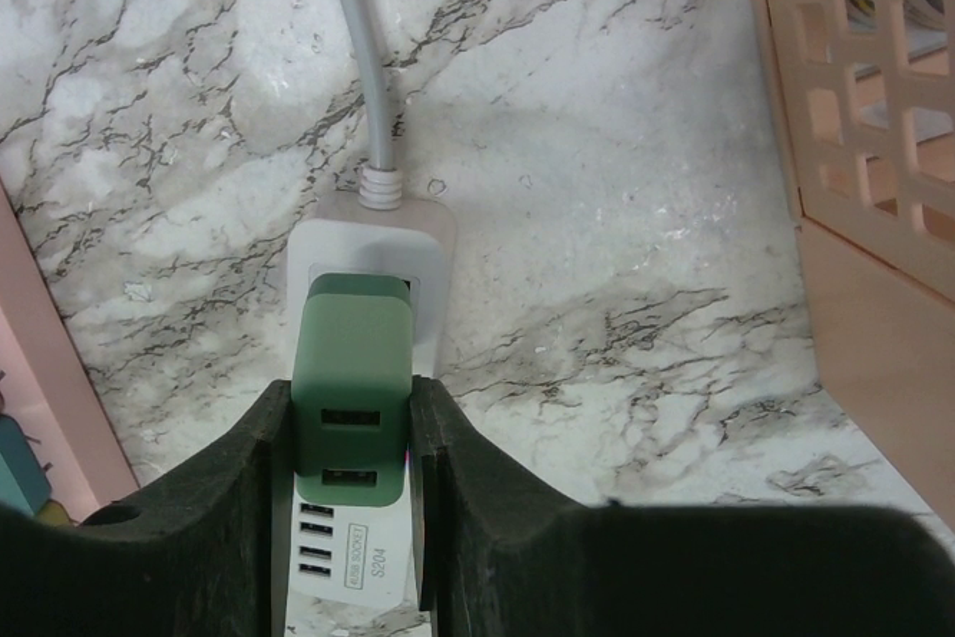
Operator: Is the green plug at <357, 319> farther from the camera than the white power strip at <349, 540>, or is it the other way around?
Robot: the white power strip
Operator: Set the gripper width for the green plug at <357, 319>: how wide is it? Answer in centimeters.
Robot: Just about 2.5 cm.
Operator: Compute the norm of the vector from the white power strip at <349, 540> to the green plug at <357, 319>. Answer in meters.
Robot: Estimated: 0.119 m.
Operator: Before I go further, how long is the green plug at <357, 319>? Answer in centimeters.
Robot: It measures roughly 5.8 cm.
